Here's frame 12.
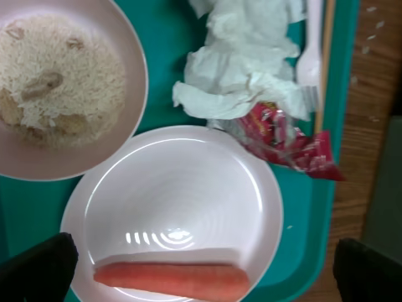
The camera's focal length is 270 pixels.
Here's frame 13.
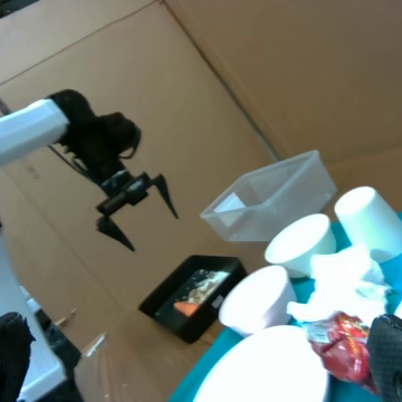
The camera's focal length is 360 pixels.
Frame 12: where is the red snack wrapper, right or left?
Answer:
right
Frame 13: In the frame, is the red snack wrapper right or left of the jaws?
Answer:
right
